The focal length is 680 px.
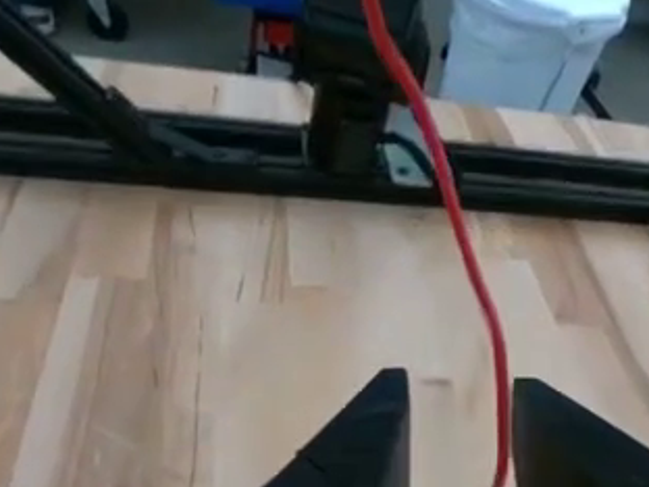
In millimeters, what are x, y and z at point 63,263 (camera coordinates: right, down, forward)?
(-154, 13, 421)

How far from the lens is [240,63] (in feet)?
7.517

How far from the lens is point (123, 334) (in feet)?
1.259

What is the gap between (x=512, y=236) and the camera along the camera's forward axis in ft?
1.674

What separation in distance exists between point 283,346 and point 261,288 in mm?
51

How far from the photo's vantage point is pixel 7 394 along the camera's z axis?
344 millimetres

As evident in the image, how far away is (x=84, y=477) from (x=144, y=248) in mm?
164

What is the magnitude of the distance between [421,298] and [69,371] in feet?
0.698

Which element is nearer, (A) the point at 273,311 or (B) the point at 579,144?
(A) the point at 273,311

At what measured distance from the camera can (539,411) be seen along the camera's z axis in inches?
3.35

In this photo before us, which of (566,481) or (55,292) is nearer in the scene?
(566,481)

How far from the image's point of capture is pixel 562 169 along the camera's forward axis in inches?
22.41

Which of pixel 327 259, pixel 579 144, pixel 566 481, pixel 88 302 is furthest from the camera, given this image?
pixel 579 144

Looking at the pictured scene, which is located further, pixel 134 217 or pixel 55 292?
pixel 134 217

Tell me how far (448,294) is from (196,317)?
164 mm

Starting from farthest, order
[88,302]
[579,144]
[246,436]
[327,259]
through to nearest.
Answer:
[579,144] > [327,259] > [88,302] > [246,436]

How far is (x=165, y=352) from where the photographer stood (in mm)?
378

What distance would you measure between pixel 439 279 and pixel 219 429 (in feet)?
0.618

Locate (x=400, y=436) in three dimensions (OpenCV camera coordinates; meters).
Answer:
(0.009, 0.024, 0.080)

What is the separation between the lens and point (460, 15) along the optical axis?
161.1 cm

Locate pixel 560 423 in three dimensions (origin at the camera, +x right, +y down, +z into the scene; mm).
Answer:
(30, 23, 80)

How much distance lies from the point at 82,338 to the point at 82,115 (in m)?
0.158

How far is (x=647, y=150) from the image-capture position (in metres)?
0.656
